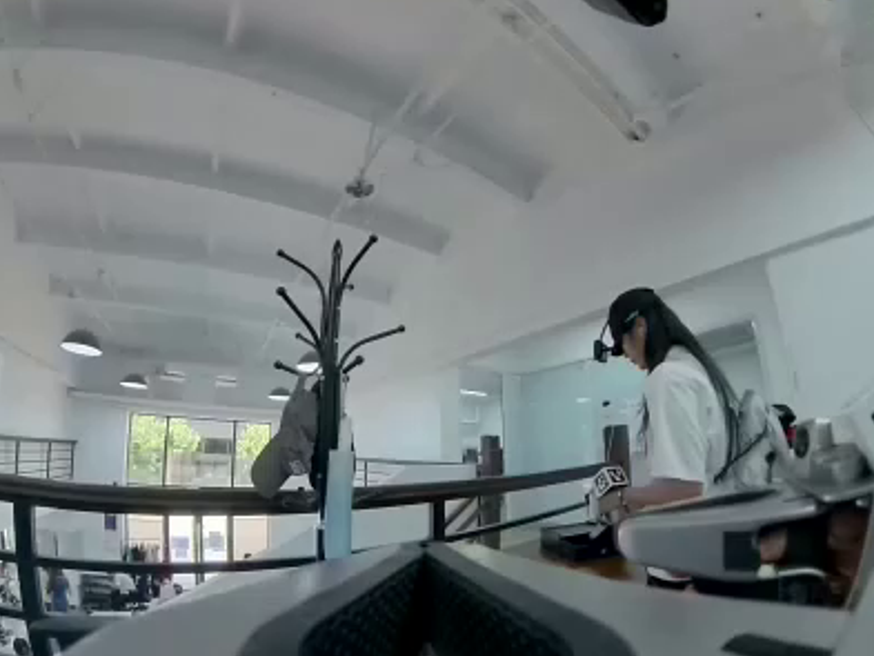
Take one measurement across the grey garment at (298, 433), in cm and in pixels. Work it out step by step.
Actual span ≈ 26.2 cm
Endpoints: (265, 496), (317, 400)
Apparent span = √((317 - 265)² + (496 - 400)²) = 109 px
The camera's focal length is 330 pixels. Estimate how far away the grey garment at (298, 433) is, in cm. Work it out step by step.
Distance from the camera = focal length × actual span / apparent span = 330 × 26.2 / 109 = 79.3 cm
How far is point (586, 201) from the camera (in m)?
2.602
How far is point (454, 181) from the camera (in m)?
3.076
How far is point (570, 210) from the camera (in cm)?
272.0
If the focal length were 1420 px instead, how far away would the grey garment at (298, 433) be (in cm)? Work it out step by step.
Distance from the camera = focal length × actual span / apparent span = 1420 × 26.2 / 109 = 341.3 cm
